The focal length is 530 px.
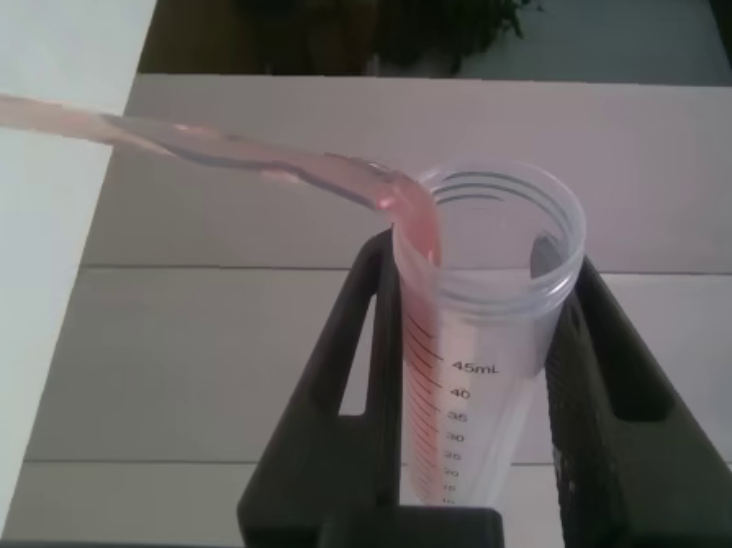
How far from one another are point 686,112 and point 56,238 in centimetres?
119.0

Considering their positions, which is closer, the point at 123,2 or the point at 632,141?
the point at 123,2

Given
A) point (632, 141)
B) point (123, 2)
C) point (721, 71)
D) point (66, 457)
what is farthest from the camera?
point (721, 71)

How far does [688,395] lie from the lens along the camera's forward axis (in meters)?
1.001

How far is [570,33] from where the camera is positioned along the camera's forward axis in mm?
3472

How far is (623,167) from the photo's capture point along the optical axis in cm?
110.4

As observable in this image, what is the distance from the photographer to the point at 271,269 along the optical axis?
1157mm

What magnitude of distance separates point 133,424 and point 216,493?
222 mm

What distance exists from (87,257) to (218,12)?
83.75 inches

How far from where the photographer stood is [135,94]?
3.707 ft

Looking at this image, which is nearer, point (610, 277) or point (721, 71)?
point (610, 277)

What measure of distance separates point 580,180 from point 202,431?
3.009 ft

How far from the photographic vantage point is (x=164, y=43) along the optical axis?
7.326 ft

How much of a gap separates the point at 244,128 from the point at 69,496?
73.7cm

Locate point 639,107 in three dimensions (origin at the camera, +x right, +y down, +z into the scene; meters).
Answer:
(0.585, -0.358, 1.077)

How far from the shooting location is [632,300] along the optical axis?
1094 mm

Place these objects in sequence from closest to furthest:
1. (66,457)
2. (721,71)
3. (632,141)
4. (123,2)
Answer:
(123,2) < (66,457) < (632,141) < (721,71)

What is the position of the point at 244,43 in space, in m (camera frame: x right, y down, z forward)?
(-0.711, -1.375, 3.253)

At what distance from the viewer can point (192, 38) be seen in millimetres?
2505

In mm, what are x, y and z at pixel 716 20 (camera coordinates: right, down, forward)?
(2501, -1818, 3515)

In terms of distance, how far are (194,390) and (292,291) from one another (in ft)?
0.869

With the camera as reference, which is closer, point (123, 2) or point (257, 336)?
point (123, 2)

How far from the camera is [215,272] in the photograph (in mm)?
1157
